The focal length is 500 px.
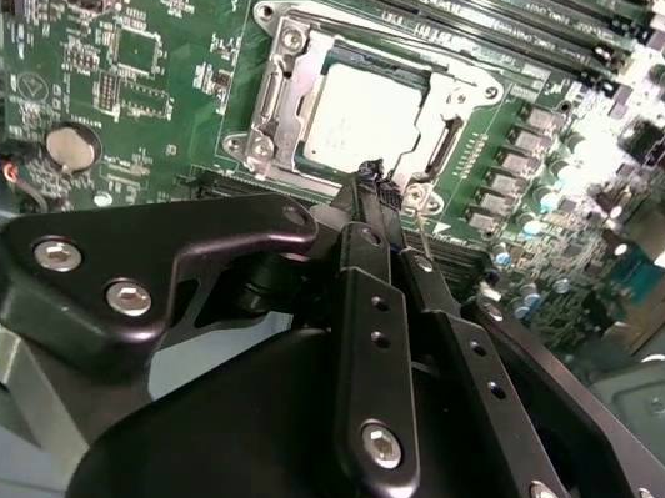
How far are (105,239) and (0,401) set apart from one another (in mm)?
30

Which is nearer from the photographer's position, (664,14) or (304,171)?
(664,14)

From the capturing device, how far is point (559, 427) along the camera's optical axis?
3.84 inches

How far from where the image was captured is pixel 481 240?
239mm

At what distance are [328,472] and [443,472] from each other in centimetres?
2.1

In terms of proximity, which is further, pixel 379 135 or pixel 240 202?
pixel 379 135

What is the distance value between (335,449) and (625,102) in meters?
0.20

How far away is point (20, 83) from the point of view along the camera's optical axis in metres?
0.20

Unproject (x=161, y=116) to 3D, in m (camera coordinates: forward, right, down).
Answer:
(0.206, -0.072, -0.056)

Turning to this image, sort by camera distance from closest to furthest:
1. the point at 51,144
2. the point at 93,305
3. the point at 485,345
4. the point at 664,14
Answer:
the point at 93,305 → the point at 485,345 → the point at 664,14 → the point at 51,144

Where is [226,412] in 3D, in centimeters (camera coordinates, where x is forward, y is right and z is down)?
(6.7, -1.4, 2.2)

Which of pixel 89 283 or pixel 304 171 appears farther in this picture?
pixel 304 171

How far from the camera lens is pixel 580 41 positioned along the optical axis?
0.18m

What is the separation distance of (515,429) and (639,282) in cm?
20.2

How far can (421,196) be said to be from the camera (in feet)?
0.72

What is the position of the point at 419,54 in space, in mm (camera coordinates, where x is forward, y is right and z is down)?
(189, 34, -76)

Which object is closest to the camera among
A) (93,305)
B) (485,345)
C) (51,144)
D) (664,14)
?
(93,305)

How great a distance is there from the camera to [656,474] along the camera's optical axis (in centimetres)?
8.7

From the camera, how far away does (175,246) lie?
0.09 metres

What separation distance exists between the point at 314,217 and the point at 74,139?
13.8 centimetres

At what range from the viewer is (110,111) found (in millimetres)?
205

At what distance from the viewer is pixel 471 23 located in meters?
0.18

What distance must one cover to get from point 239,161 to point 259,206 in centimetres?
11.6
